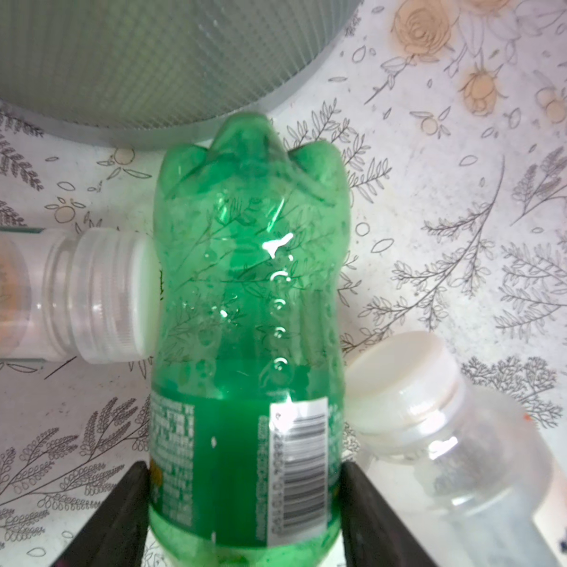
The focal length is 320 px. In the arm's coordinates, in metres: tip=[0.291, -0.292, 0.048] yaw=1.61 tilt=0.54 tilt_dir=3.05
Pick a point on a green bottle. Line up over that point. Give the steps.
Green bottle: pixel (238, 481)
Where the gripper would land: (243, 482)
Gap right in the picture ≈ -0.003 m
Gap up in the picture ≈ 0.010 m
Picture right, in the arm's axes = (cos(yaw), sin(yaw)) = (cos(1.61), sin(1.61)) = (-0.039, 0.999)
Picture up, in the arm's axes = (-sin(yaw), cos(yaw)) = (-0.999, -0.039)
Move = gap right × picture right + gap up × picture up = -0.003 × (-0.039, 0.999) + 0.010 × (-0.999, -0.039) = (-0.010, -0.003) m
Target = tip + move = (0.291, -0.292) + (-0.010, -0.003) = (0.281, -0.295) m
Length of the move = √((-0.010)² + (-0.003)²) = 0.010 m
Lined up before the move (within 0.02 m)? 0.010 < 0.02, so yes
